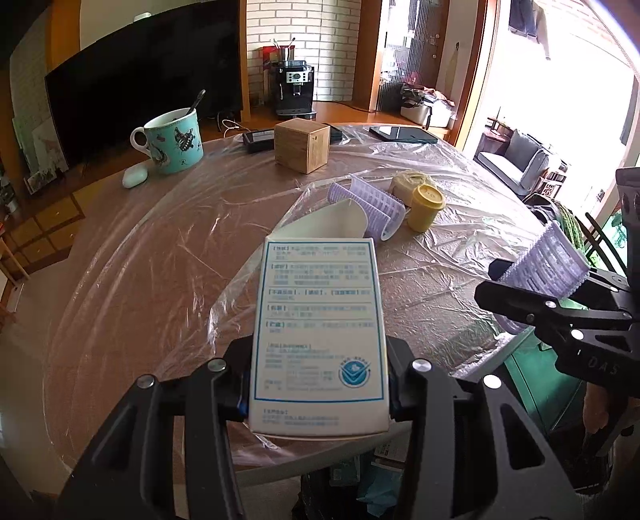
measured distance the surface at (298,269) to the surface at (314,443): 10.1 cm
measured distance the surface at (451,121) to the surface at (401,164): 159.7 cm
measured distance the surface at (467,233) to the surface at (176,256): 31.0 cm
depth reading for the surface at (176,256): 20.3 cm
